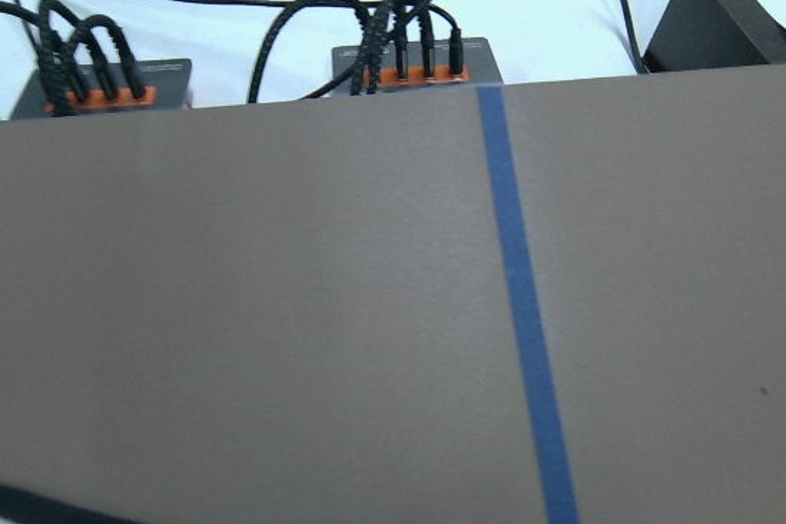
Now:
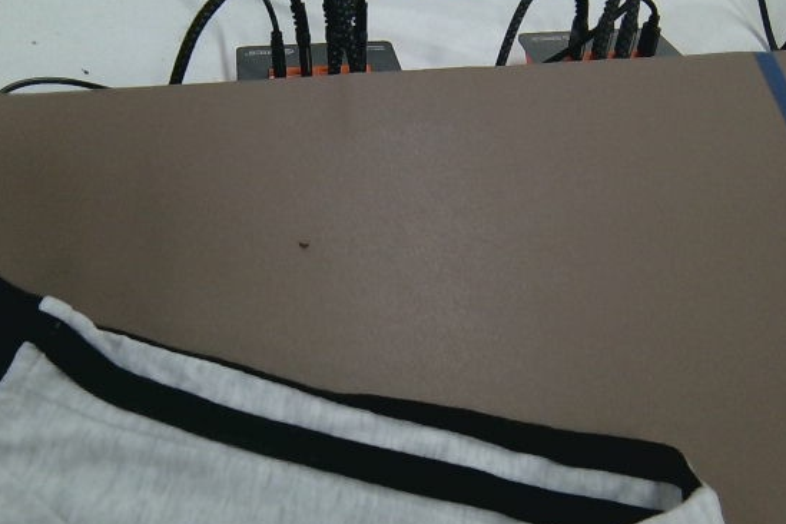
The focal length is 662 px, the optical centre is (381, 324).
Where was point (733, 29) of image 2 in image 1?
[597, 31]
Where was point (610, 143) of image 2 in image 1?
[277, 198]
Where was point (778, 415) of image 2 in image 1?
[363, 514]
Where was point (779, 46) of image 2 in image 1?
[649, 50]
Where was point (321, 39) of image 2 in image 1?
[136, 56]
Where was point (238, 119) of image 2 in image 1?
out of view
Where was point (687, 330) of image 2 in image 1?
[294, 412]
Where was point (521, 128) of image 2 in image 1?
[185, 181]
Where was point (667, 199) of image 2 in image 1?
[320, 263]
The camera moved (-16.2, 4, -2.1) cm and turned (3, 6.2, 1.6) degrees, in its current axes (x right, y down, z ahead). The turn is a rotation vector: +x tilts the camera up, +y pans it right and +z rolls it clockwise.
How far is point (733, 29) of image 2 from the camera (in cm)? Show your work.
In image 1: (597, 31)
Lens distortion: small
Corrected for the turn = (597, 31) rotated by (-3, -6.2, -1.6) degrees = (509, 74)
Parallax in x = 509 - 733 = -224 px
Pixels from centre = 509 - 381 = 128 px
Depth = (focal length · move right - pixels from centre · move ahead) / parallax = (662 · (-16.2) - 128 · (-2.1)) / (-224) = (-10724.4 - (-268.8)) / (-224) = -10455.6 / (-224) = 46.7 cm
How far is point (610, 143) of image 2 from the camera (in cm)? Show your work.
In image 1: (277, 198)
Lens distortion: small
Corrected for the turn = (277, 198) rotated by (-3, -6.2, -1.6) degrees = (200, 235)
Parallax in x = 200 - 610 = -410 px
Pixels from centre = 200 - 381 = -181 px
Depth = (focal length · move right - pixels from centre · move ahead) / parallax = (662 · (-16.2) - (-181) · (-2.1)) / (-410) = (-10724.4 - 380.1) / (-410) = -11104.5 / (-410) = 27.1 cm
